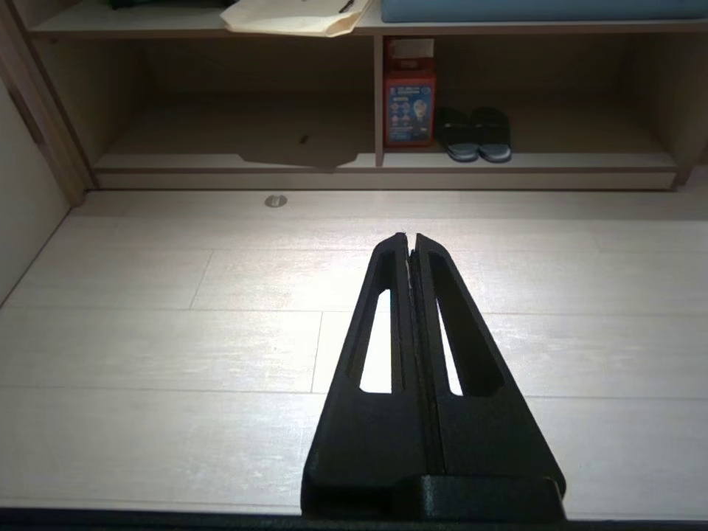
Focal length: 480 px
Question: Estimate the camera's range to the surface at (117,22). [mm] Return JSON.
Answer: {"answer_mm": 1135}

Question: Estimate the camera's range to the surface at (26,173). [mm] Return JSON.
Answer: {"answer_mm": 1166}

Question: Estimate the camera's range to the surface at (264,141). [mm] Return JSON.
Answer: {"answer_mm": 1408}

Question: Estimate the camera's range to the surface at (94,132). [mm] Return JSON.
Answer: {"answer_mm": 1356}

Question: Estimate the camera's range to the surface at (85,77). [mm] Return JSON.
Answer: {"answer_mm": 1308}

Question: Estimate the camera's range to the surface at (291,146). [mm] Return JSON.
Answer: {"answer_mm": 1382}

